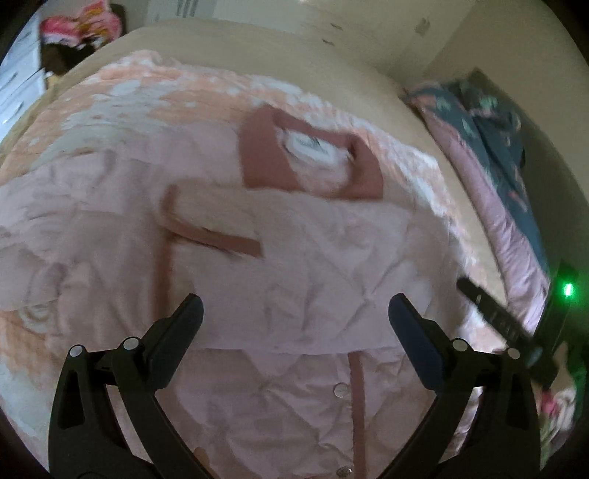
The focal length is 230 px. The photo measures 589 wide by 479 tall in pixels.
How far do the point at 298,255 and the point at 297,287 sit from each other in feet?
0.091

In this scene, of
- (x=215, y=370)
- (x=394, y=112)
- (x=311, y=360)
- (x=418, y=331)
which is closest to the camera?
(x=418, y=331)

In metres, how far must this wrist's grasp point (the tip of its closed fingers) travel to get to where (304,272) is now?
0.057

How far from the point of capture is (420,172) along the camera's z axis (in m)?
0.510

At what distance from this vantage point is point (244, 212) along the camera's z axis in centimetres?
19.8

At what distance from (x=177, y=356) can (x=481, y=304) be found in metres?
0.251

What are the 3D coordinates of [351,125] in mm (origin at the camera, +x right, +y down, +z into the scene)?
(127, -243, 454)

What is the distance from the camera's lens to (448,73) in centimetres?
156.1

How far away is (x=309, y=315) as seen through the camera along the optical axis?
0.174 meters

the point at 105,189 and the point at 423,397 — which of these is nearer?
the point at 105,189

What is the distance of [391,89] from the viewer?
1.011 metres

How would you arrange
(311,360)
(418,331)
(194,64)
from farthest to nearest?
1. (194,64)
2. (311,360)
3. (418,331)

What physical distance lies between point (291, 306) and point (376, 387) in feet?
0.446

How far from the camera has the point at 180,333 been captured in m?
0.080

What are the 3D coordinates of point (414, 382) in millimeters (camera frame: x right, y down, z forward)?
(143, 176, 199)

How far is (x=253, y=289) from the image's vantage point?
0.548 ft

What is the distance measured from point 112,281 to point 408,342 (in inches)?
8.35

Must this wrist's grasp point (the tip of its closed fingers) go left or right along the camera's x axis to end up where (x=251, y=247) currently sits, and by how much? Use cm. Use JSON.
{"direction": "left", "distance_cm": 3.4}

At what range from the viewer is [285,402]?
0.154 meters

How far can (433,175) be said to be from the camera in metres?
0.546

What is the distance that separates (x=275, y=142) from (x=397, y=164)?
0.993 ft

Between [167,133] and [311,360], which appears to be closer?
[311,360]

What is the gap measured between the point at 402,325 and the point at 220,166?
0.238 metres

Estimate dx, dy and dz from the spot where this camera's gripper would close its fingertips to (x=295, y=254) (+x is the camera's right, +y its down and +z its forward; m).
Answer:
(0.001, -0.018, 0.061)

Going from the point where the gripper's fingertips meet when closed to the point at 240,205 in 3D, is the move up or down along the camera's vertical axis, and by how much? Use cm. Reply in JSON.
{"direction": "up", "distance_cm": 6.1}

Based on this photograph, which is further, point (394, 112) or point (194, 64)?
point (394, 112)

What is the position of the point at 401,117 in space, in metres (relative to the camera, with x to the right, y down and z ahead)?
(0.424, -0.464, 0.739)
